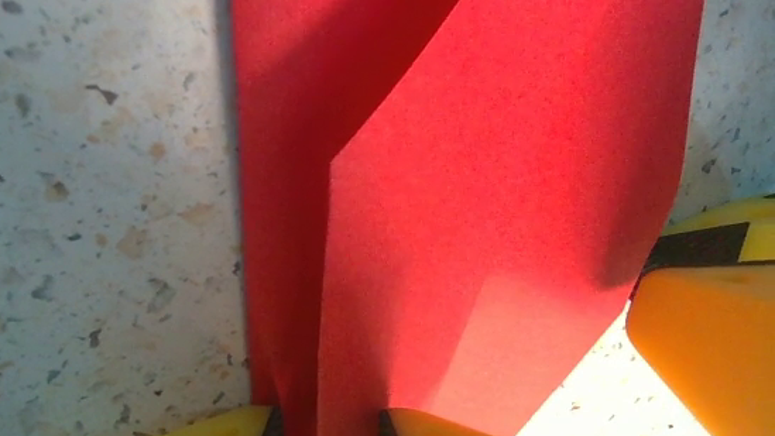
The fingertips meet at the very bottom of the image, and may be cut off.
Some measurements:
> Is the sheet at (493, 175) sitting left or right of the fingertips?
Right.
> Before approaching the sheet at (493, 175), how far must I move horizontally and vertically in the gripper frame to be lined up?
Right: 27 mm; up: 39 mm.
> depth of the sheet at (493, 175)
93 mm.
